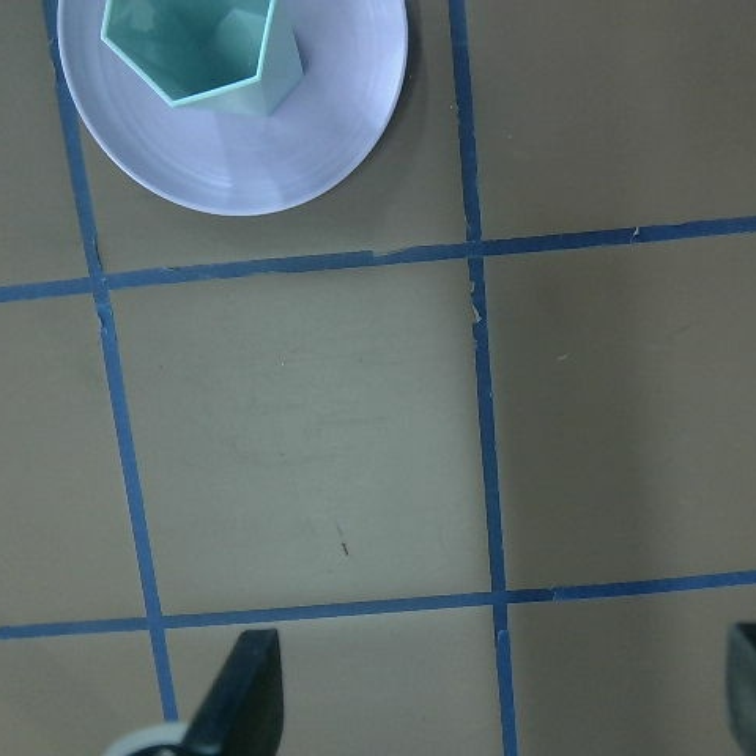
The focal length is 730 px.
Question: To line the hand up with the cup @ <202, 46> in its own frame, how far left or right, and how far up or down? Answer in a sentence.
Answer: The gripper should go 157mm left and 224mm up.

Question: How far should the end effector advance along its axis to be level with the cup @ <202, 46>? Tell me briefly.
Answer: 298mm or so.

